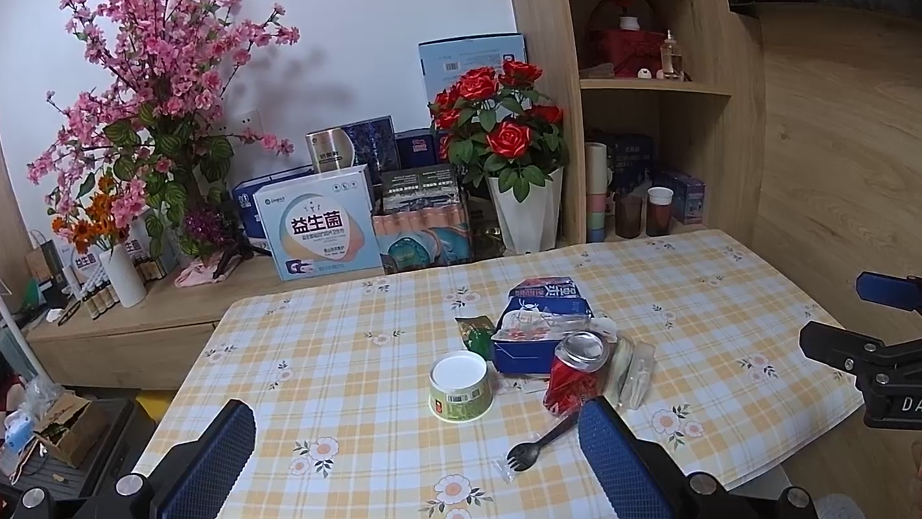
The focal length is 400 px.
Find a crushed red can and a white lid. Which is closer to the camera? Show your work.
Crushed red can: pixel (575, 374), depth: about 39.0 cm
White lid: pixel (457, 383), depth: about 46.5 cm
Compare the depths: 39.0 < 46.5
Answer: crushed red can
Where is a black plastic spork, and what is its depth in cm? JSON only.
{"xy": [539, 446], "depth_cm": 40.5}
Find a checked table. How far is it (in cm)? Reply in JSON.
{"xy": [351, 478], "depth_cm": 42.1}
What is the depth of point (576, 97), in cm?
66.2
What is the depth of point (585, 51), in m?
0.854
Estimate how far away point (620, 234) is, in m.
0.881
